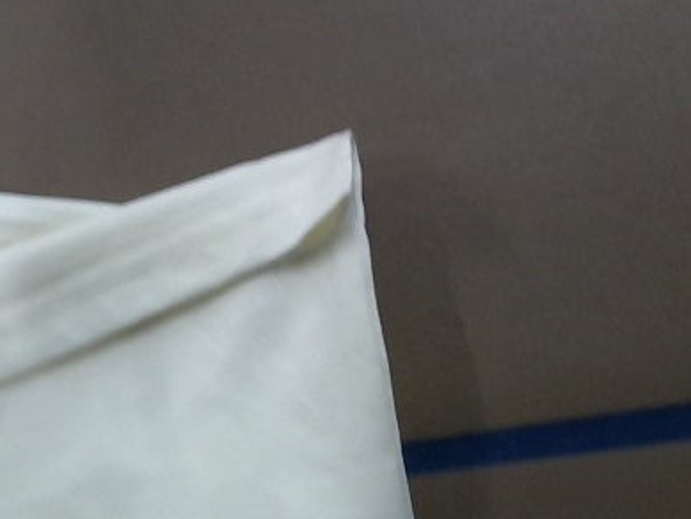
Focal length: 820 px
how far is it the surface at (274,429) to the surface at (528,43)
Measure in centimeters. roughly 13.2 centimeters
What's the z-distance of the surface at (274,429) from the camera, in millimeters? roughly 238 millimeters
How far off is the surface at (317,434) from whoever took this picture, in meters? roughly 0.236 meters
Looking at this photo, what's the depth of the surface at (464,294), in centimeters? roughly 23.4 centimeters
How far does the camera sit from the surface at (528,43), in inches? roughly 9.1 inches
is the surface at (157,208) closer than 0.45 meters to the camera yes
